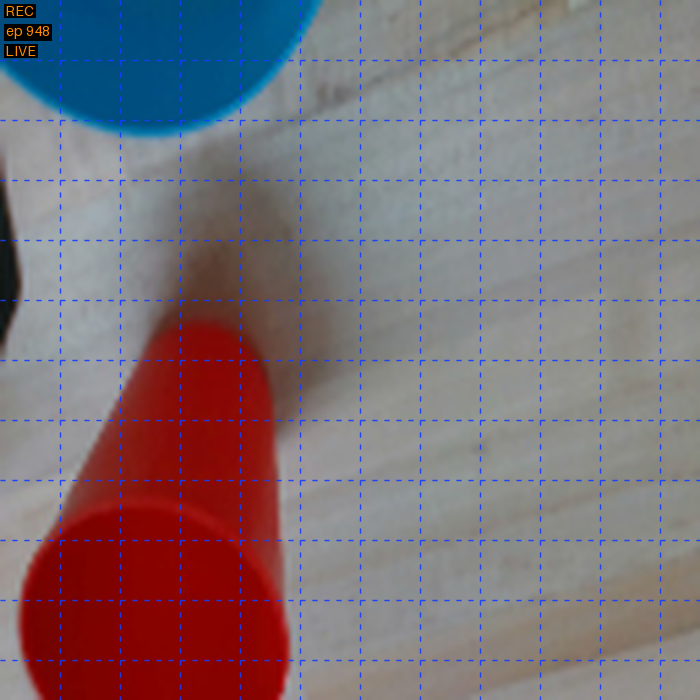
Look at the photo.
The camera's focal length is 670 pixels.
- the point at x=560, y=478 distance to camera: 0.27 m
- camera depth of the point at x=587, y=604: 0.30 m
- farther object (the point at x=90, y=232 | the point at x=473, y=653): The point at x=473, y=653
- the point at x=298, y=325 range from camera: 0.25 m
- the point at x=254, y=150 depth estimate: 0.23 m
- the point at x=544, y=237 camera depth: 0.24 m
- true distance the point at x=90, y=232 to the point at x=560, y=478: 0.19 m
